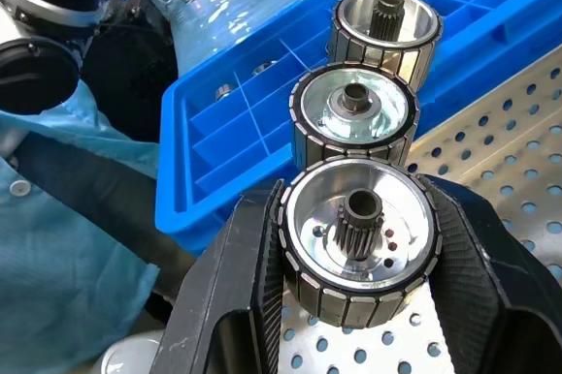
**Question:** I need the width of the metal roller at <355, 248>.
**Answer:** ~1.3 inches.

**Question:** As seen in the photo, which lies farther from the camera: the metal roller at <355, 248> or the steel tray at <545, 187>?
**Answer:** The steel tray.

**Question:** Length of the straight line joining the metal roller at <355, 248> and the steel tray at <545, 187>?
**Answer:** ~5.7 inches.

